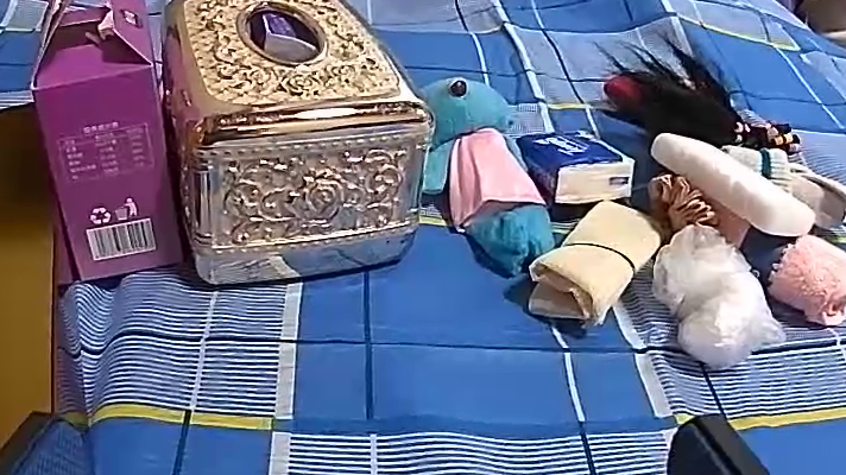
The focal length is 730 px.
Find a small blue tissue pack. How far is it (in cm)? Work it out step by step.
Position in the image: (578, 166)
Endpoints: (528, 169), (632, 169)
Size in pixels = 632 - 528 = 104 px
Actual size: about 6.6 cm
Depth = focal length * actual size / size in pixels = 730 * 6.6 / 104 = 46.3 cm
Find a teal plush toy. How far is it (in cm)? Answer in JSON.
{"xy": [492, 170], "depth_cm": 42.6}
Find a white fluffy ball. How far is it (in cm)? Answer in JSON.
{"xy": [712, 295], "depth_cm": 34.4}
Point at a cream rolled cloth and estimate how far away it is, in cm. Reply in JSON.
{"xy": [593, 261], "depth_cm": 36.6}
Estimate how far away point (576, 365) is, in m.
0.343
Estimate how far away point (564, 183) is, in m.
0.428
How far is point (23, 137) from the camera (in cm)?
43.4
